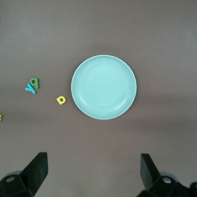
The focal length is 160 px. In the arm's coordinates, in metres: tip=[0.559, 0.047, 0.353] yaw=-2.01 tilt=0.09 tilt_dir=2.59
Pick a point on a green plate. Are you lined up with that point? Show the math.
Green plate: at (103, 87)
Where the gripper would land: (102, 95)
Offset right in the picture ~ 0.005 m
Offset up in the picture ~ 0.025 m
Picture right, in the arm's axes = (cos(yaw), sin(yaw)) = (cos(-2.01), sin(-2.01)) = (-0.425, -0.905)
Picture up, in the arm's axes = (-sin(yaw), cos(yaw)) = (0.905, -0.425)
Move = offset right * picture right + offset up * picture up = 0.005 * (-0.425, -0.905) + 0.025 * (0.905, -0.425) = (0.021, -0.015) m
Target = tip + move = (0.559, 0.047) + (0.021, -0.015) = (0.580, 0.032) m
Length of the move = sqrt(0.021**2 + (-0.015)**2) = 0.026 m
Lined up (within 0.02 m)? 0.026 >= 0.02, so no
